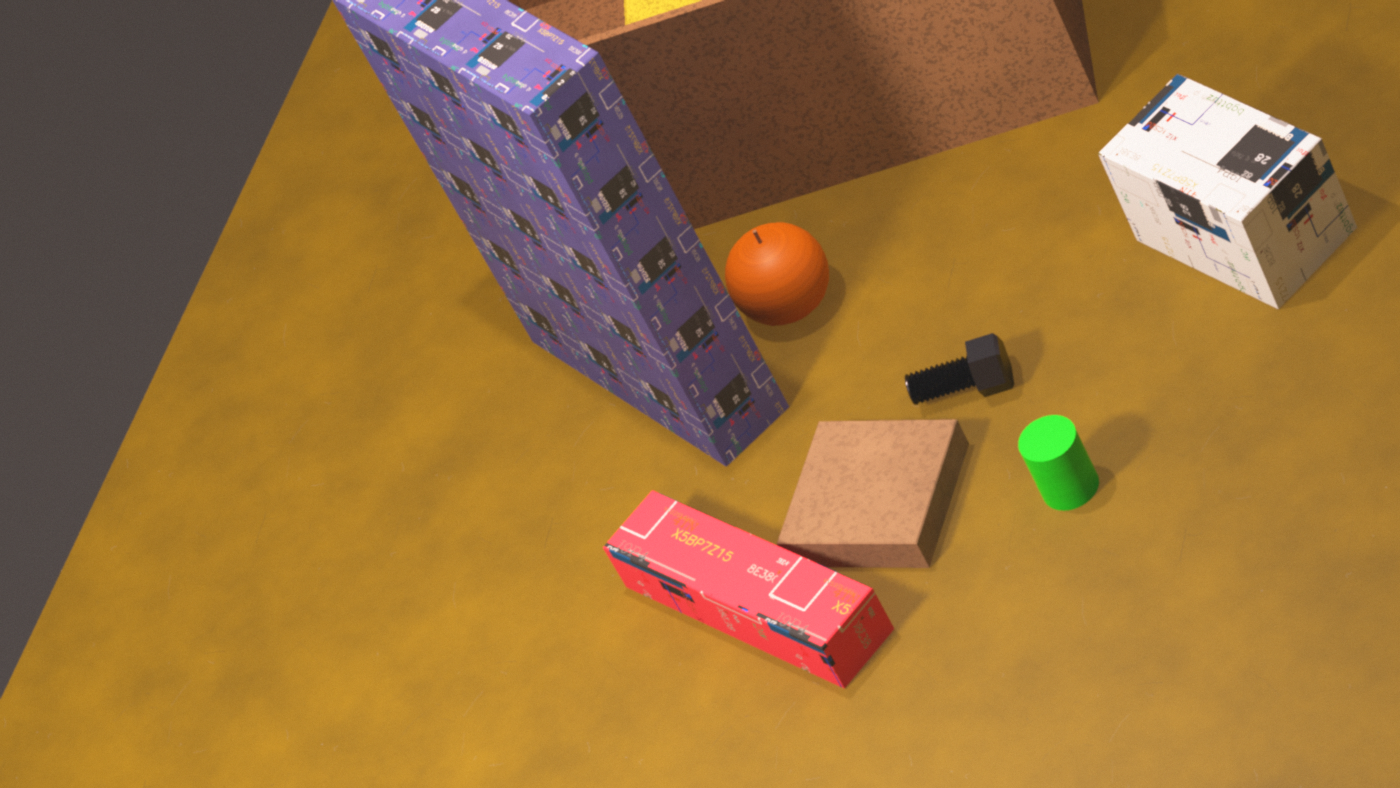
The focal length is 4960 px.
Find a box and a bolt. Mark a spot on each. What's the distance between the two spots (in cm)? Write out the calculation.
Box: at (1228, 190), depth ≈ 284.3 cm
Bolt: at (965, 372), depth ≈ 290.7 cm
Gap in the image plane ≈ 18.0 cm
Depth gap = 290.7 - 284.3 = 6.4 cm
Straight-line distance = √(gap in the image plane² + depth gap²) = √(18.0² + 6.4²) = 19.1 cm
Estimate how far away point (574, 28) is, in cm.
327.3
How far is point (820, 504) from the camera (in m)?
2.875
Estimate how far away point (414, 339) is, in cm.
313.3
